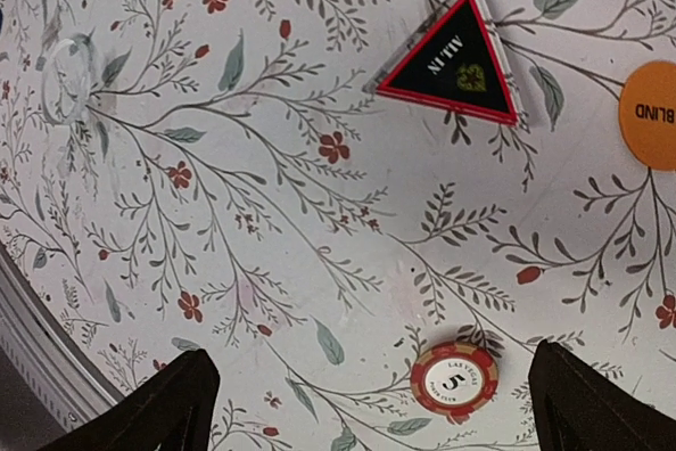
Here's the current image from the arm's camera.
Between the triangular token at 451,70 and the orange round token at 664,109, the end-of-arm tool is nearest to the triangular token.
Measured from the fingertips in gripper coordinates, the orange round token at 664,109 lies 5.1 inches right, 2.2 inches up and 2.8 inches forward.
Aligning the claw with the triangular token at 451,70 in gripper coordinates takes 1.3 inches right and 2.4 inches up.
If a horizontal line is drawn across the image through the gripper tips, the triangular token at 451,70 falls above it.
